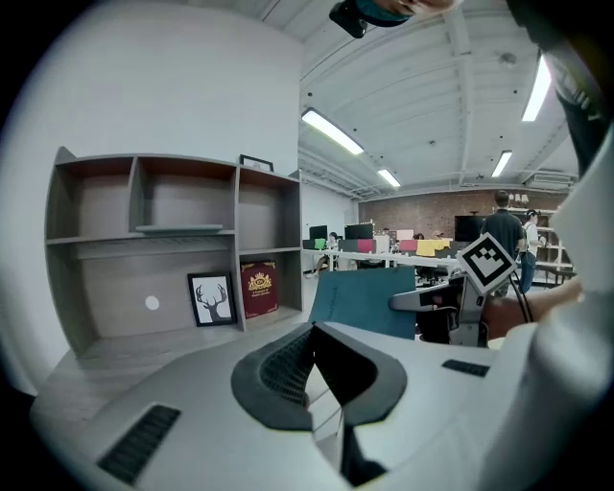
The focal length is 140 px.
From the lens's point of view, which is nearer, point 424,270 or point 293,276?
point 293,276

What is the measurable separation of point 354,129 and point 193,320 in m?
3.086

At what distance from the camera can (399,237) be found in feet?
14.678

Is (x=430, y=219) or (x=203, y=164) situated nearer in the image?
(x=203, y=164)

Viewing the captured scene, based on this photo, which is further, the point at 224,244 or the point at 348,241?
the point at 348,241

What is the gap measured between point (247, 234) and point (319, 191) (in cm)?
439.6

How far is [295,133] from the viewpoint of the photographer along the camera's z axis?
2.248 feet

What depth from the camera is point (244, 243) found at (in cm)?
55.3

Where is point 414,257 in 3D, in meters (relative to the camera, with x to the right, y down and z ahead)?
(1.566, 0.145, 1.919)

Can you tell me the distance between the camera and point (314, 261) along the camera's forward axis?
4.451 m

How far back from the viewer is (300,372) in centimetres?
8.2

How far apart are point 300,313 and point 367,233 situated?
229.1 cm

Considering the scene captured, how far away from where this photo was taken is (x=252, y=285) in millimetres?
537

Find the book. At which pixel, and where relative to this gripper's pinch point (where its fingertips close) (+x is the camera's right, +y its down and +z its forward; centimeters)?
(364, 302), offset (9.1, 4.9, 14.3)

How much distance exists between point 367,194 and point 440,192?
2555 millimetres

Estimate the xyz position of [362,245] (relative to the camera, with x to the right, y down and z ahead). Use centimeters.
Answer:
(92.9, -5.2, 256.3)

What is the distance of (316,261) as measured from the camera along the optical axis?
4.500 metres

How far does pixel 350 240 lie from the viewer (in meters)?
2.748
